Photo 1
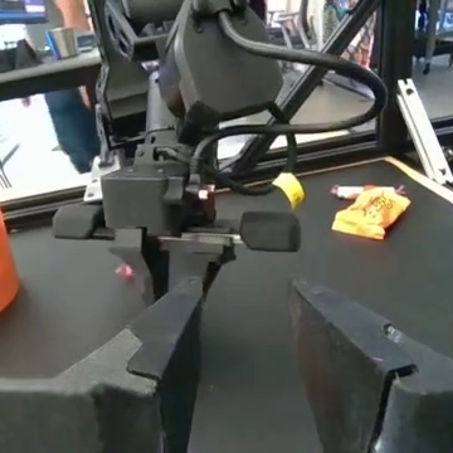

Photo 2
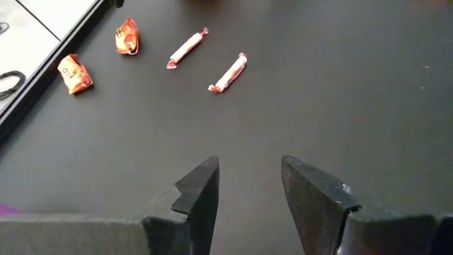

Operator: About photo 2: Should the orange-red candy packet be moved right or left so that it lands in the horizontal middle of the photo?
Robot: Right.
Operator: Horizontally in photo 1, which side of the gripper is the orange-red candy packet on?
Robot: Right.
